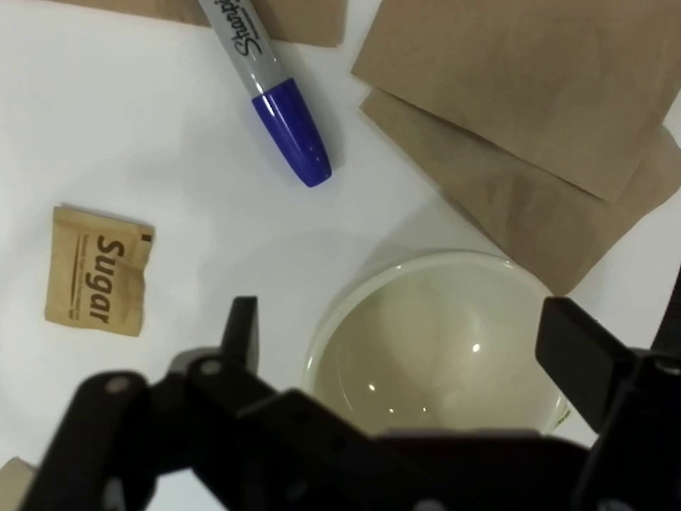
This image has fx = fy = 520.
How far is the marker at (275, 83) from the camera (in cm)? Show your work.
Actual span ≈ 2.0 cm
Opposite edges: (251, 96), (289, 76)
Apparent span = √((289 − 251)² + (96 − 76)²) = 43 px
Depth = focal length × actual span / apparent span = 520 × 2.0 / 43 = 24.2 cm
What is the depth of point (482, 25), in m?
0.26
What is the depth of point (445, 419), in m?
0.31
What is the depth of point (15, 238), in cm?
26.1
